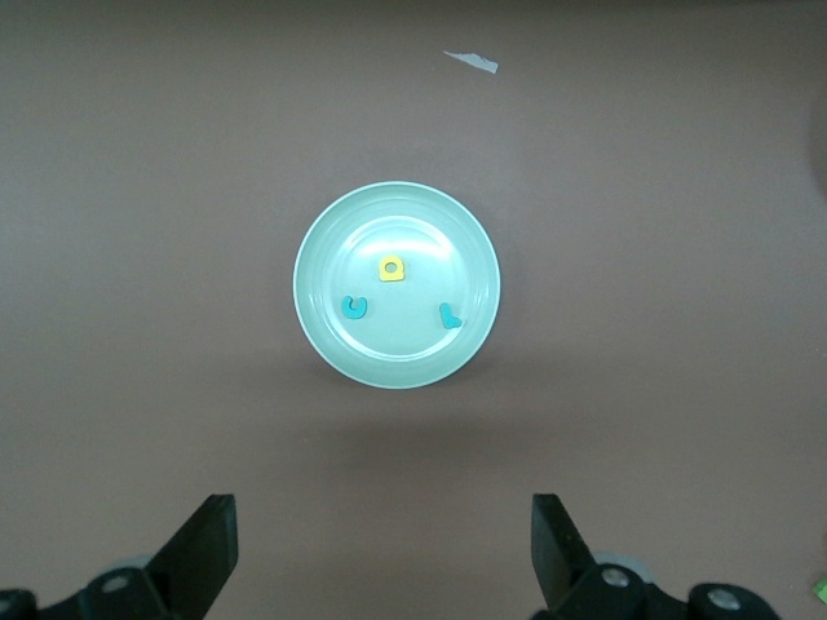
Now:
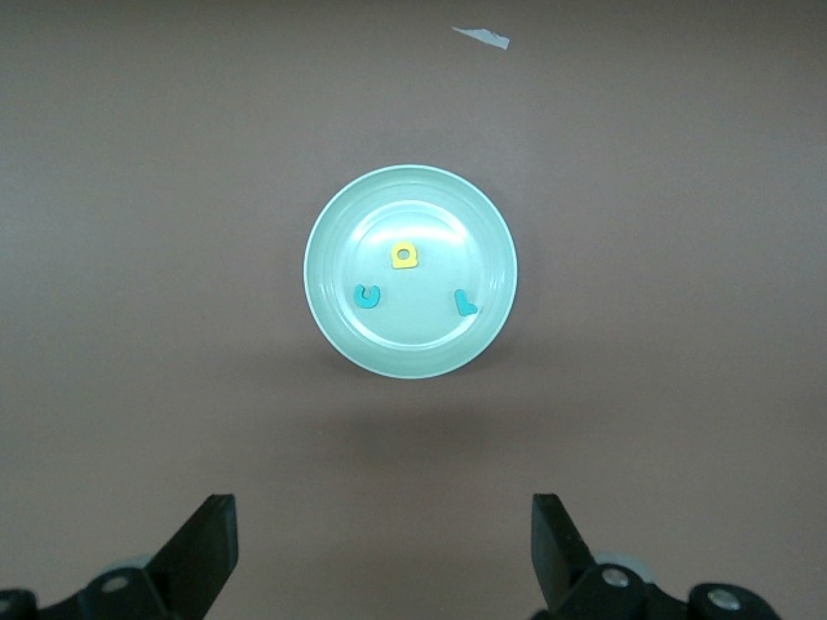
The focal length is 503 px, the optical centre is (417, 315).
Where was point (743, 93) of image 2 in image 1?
[721, 121]
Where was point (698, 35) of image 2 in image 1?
[678, 65]
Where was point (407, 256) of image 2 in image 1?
[394, 269]
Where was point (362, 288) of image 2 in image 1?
[350, 299]
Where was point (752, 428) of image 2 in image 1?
[728, 445]
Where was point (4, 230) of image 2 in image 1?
[4, 234]
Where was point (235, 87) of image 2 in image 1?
[233, 102]
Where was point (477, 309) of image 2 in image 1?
[461, 322]
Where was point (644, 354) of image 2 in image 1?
[623, 370]
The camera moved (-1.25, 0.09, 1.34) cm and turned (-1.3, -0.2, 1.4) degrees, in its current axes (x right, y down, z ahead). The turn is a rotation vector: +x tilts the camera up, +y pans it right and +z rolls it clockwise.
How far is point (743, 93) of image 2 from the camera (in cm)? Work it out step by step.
Same point in image 1: (721, 121)
Lens distortion: small
Corrected for the turn = (721, 121) rotated by (1.3, 0.2, -1.4) degrees = (721, 100)
Parallax in x = 721 - 743 = -22 px
Pixels from centre = 721 - 417 = 304 px
Depth = (focal length × move right - pixels from centre × move ahead) / parallax = (503 × (-1.25) - 304 × 1.34) / (-22) = (-628.75 - 407.36) / (-22) = -1036.11 / (-22) = 47.1 cm
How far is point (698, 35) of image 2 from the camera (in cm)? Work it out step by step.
Same point in image 1: (678, 65)
Lens distortion: small
Corrected for the turn = (678, 65) rotated by (1.3, 0.2, -1.4) degrees = (677, 44)
Parallax in x = 677 - 698 = -21 px
Pixels from centre = 677 - 417 = 260 px
Depth = (focal length × move right - pixels from centre × move ahead) / parallax = (503 × (-1.25) - 260 × 1.34) / (-21) = (-628.75 - 348.4) / (-21) = -977.15 / (-21) = 46.5 cm
